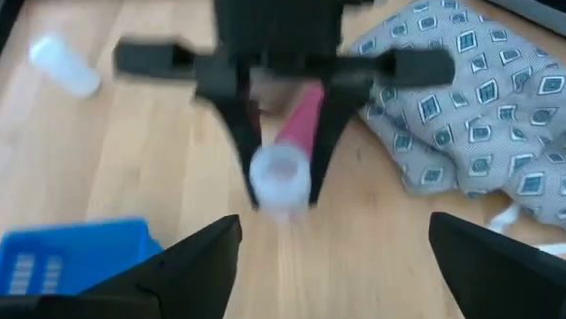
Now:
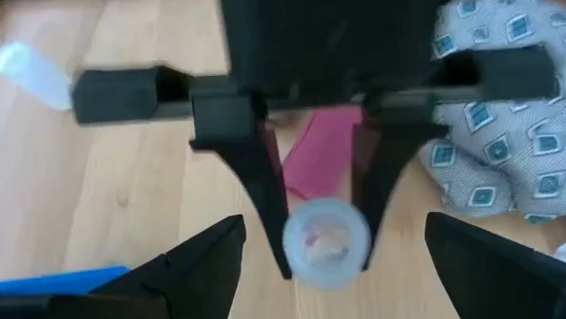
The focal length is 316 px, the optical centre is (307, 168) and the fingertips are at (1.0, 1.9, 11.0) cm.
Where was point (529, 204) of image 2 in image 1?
[466, 182]
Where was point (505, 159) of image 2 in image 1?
[448, 145]
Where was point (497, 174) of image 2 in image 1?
[444, 158]
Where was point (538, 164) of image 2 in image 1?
[472, 149]
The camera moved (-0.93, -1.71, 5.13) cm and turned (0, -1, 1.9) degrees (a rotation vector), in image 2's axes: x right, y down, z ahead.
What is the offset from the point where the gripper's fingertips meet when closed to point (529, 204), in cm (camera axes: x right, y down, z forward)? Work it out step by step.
In image 1: (466, 182)
Lens distortion: small
Without the rotation = (466, 182) rotated by (0, 1, -1.9) degrees = (473, 177)
Parallax in x = 473 - 529 = -56 px
Pixels from centre = 473 - 307 = 166 px
Depth = (focal length * move right - pixels from centre * move ahead) / parallax = (316 * (-0.93) - 166 * 5.13) / (-56) = (-293.88 - 851.58) / (-56) = -1145.46 / (-56) = 20.5 cm
Right of the camera ~ 14.6 cm
Down from the camera ~ 2.4 cm
Offset = (right, down, depth) - fingertips = (14.6, 2.4, 20.5) - (1.0, 1.9, 11.0) = (13.6, 0.5, 9.5) cm
Would closing now pinch that exact spot? no
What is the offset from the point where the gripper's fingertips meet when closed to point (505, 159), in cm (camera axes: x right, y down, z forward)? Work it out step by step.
In image 1: (448, 145)
Lens distortion: small
Without the rotation = (448, 145) rotated by (0, 1, -1.9) degrees = (454, 140)
Parallax in x = 454 - 505 = -51 px
Pixels from centre = 454 - 307 = 147 px
Depth = (focal length * move right - pixels from centre * move ahead) / parallax = (316 * (-0.93) - 147 * 5.13) / (-51) = (-293.88 - 754.11) / (-51) = -1047.99 / (-51) = 20.5 cm
Right of the camera ~ 13.0 cm
Down from the camera ~ -0.6 cm
Offset = (right, down, depth) - fingertips = (13.0, -0.6, 20.5) - (1.0, 1.9, 11.0) = (12.0, -2.5, 9.5) cm
Would closing now pinch that exact spot? no
